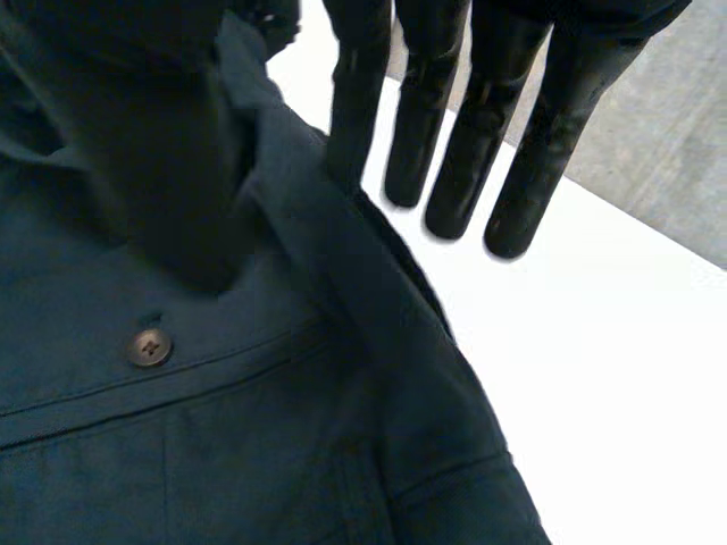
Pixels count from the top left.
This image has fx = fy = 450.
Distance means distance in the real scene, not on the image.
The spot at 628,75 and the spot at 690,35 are 7.4 cm apart.
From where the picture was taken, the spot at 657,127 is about 58.9 cm away.
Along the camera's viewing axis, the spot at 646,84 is 59.0 cm out.
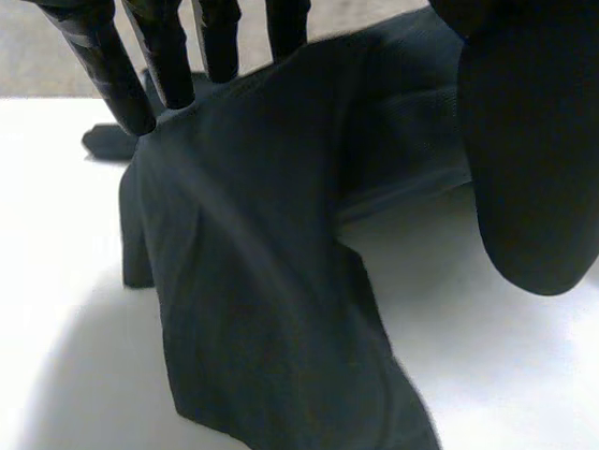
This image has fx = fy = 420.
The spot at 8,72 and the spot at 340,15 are 52.3 cm apart.
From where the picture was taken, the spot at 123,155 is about 48.1 cm away.
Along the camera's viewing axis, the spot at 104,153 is 48.4 cm out.
